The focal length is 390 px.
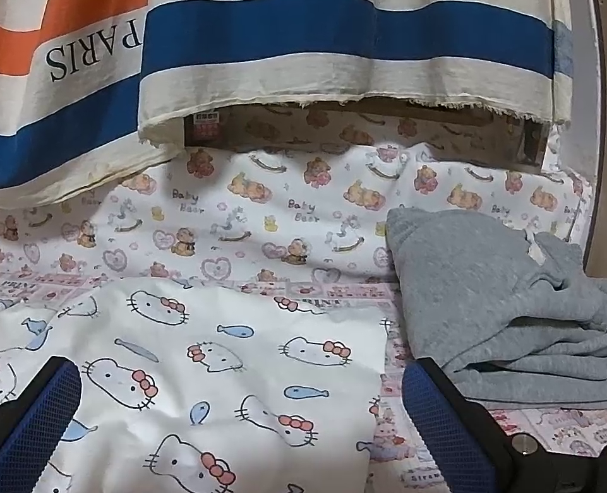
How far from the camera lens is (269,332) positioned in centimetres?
33.6

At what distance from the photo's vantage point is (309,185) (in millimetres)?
435

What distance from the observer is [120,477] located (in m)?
0.160

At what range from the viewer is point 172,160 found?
407mm

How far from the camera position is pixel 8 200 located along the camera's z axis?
34.0 cm

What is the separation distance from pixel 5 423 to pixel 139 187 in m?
0.387

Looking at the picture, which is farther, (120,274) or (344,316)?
(120,274)

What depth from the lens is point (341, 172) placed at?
43.1 centimetres

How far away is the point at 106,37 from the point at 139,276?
29.0 cm

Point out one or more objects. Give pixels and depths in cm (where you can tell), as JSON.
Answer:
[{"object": "pink printed bedsheet", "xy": [592, 426]}, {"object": "white cat-print pants", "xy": [178, 391], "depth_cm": 24.1}]

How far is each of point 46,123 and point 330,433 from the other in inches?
14.90

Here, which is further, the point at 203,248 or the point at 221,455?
the point at 203,248

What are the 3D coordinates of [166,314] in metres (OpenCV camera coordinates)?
(-0.128, 0.065, 0.347)

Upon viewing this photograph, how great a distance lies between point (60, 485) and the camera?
0.145 metres

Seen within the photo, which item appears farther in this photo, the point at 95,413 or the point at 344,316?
the point at 344,316

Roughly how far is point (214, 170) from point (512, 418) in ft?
1.236

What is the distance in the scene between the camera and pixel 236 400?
9.57 inches

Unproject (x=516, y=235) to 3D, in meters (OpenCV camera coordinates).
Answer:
(0.220, -0.011, 0.355)
